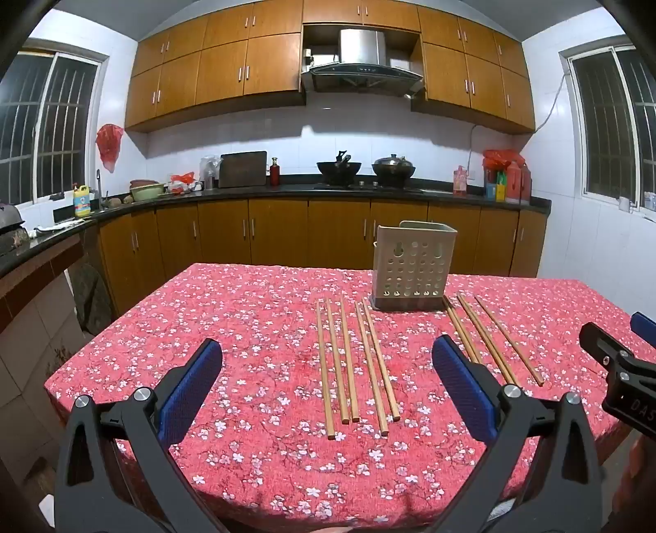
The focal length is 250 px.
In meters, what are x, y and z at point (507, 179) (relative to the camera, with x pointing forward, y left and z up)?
(1.654, -1.522, 0.737)

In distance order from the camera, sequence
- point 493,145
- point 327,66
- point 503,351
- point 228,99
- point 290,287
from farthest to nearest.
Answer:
point 493,145 → point 228,99 → point 327,66 → point 290,287 → point 503,351

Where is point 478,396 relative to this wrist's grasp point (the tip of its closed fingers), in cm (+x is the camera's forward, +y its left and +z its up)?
(-6.0, -5.4, -1.2)

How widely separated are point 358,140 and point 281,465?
84.24 inches

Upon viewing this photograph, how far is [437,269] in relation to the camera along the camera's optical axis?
1.313 feet

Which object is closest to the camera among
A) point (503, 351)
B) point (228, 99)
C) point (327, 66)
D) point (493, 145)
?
point (503, 351)

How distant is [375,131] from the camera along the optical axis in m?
1.87

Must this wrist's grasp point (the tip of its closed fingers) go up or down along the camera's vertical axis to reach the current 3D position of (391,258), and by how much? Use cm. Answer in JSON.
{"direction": "up", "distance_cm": 4.7}

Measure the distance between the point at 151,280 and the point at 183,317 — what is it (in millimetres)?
1551

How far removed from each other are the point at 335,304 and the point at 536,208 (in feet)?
6.69

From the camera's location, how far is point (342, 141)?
1909 mm

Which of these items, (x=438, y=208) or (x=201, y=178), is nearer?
(x=438, y=208)

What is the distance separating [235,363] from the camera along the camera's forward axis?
28.5 centimetres

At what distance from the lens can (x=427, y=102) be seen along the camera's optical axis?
1.54 metres

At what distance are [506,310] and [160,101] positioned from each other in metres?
2.49

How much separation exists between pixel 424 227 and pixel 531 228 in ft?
6.04

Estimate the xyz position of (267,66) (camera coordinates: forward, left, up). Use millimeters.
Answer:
(1368, 433, 1446)

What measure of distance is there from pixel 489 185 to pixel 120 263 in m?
2.87

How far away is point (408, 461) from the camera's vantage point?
165 millimetres

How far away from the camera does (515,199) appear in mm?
1647

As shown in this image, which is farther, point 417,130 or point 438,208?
point 417,130

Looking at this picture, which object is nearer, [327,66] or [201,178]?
[327,66]

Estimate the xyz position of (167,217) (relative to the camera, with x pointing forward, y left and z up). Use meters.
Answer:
(1.541, 1.158, 0.356)

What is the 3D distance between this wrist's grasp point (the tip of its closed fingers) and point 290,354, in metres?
0.20

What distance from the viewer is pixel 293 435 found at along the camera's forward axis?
195 mm

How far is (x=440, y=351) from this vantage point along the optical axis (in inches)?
4.32

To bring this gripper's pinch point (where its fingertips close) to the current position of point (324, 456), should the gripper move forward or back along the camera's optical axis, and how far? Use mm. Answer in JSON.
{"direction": "forward", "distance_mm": 44}
